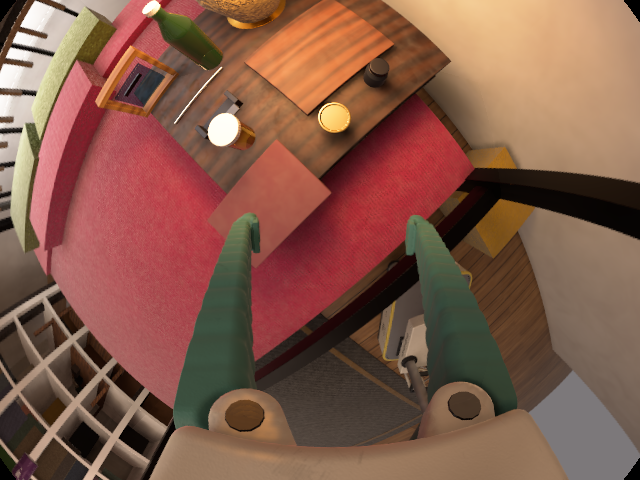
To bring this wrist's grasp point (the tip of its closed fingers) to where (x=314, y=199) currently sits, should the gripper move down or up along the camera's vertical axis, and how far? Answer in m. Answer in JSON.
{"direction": "up", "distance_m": 0.091}

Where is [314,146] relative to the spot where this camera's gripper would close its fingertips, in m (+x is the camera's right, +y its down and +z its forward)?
(-0.032, -0.233, 0.276)

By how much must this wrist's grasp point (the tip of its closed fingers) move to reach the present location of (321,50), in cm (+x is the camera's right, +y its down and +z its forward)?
(-1.3, -49.7, 18.1)

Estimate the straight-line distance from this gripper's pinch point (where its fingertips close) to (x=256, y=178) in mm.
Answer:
361

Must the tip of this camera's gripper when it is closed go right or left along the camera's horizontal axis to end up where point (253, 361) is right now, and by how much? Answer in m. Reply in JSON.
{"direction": "left", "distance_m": 0.047}

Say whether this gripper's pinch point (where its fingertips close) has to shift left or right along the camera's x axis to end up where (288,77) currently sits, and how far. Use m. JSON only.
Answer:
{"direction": "left", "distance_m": 0.101}

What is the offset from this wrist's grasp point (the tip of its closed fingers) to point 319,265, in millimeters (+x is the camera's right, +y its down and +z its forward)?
(-19, 101, 504)

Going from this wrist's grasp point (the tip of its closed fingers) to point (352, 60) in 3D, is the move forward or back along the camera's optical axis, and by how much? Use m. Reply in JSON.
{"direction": "forward", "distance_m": 0.187}

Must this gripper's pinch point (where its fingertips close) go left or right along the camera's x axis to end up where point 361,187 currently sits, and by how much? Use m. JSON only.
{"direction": "right", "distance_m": 0.116}

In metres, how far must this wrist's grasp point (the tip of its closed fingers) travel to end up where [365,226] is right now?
0.482

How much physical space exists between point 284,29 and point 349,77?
0.815 ft

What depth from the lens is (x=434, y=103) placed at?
1188 millimetres

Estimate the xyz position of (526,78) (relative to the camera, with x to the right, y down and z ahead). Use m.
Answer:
(0.784, -0.613, 0.477)

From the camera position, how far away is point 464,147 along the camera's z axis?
1.253m

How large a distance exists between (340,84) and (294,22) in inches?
10.03

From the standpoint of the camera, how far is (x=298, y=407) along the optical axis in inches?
75.46

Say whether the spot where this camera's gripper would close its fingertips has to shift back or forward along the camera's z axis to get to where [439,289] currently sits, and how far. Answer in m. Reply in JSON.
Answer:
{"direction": "back", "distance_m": 0.190}

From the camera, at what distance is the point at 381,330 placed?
147.8 centimetres

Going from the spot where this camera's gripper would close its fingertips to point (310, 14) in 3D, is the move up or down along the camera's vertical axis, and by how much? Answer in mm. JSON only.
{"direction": "up", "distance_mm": 634}

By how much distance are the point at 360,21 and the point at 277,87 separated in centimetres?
32.2
